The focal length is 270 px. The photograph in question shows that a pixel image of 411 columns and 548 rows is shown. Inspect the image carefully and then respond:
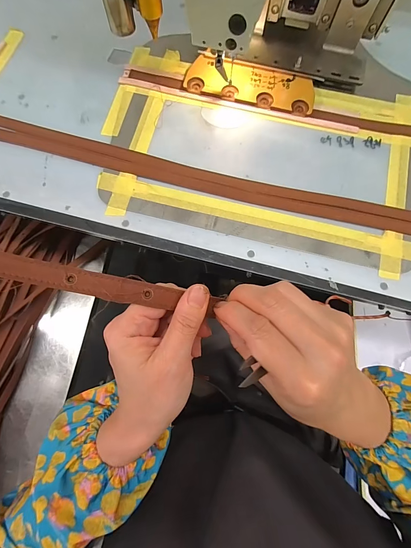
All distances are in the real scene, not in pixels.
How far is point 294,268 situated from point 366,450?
184mm

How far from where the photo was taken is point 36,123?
377 millimetres

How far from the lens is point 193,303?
0.598ft

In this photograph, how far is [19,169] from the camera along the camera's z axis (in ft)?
1.18

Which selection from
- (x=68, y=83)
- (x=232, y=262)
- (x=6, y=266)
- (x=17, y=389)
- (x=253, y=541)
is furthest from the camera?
(x=17, y=389)

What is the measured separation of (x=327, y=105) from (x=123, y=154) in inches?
11.53

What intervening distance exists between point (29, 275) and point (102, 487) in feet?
0.52

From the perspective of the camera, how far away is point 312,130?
0.38 metres

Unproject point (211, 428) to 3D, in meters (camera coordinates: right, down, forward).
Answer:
(0.008, 0.196, 0.347)

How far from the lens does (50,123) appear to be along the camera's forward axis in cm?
37.7

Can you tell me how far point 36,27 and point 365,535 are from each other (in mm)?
733

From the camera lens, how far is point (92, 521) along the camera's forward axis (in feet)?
0.63

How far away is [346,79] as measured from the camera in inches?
15.03

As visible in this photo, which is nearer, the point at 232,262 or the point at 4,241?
the point at 232,262

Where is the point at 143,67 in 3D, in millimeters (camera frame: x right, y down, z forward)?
(-91, -303, 401)

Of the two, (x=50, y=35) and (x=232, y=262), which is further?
(x=50, y=35)

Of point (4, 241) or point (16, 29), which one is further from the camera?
point (4, 241)

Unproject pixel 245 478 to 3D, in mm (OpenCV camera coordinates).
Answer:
(37, 189, 252)

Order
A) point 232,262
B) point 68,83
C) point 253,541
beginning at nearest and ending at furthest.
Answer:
point 253,541 → point 232,262 → point 68,83

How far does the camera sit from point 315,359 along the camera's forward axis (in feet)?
0.50

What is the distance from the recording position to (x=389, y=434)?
8.12 inches

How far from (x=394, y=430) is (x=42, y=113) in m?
0.53

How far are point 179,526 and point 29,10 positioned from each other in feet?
2.27
